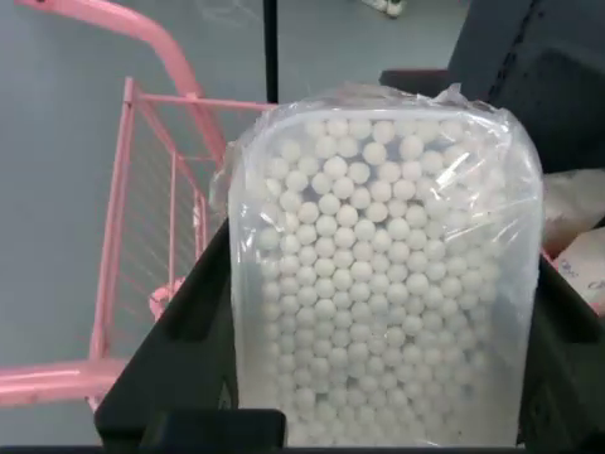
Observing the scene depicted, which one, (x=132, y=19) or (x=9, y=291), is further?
(x=9, y=291)

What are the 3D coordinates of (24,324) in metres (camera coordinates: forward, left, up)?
(1.107, 0.709, -0.250)

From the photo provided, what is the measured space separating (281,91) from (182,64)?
1.31 metres

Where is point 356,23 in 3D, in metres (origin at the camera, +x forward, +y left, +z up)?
(2.188, -0.282, 1.077)

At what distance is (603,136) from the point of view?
68.7cm

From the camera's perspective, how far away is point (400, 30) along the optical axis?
2.20 m

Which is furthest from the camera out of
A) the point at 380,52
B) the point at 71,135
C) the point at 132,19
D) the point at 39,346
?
the point at 380,52

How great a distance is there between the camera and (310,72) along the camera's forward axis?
188.6 cm

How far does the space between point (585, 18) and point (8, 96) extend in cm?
176.9

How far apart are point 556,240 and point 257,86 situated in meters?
1.44

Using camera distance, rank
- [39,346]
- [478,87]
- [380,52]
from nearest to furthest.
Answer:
[478,87]
[39,346]
[380,52]

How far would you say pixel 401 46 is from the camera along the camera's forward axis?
2120mm

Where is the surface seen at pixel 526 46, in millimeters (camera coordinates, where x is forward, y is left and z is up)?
(501, -280, 227)

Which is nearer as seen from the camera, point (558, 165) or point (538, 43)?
point (538, 43)

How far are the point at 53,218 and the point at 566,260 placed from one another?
1337 millimetres

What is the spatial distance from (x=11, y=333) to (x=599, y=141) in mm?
1380

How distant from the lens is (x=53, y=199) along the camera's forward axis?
1.33m

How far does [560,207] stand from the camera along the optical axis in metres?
0.58

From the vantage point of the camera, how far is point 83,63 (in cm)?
170.3

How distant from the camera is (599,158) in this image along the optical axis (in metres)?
0.74

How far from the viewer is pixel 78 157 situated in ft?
4.71

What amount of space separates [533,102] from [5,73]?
5.914 feet

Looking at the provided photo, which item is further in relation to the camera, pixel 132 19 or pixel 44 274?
pixel 44 274
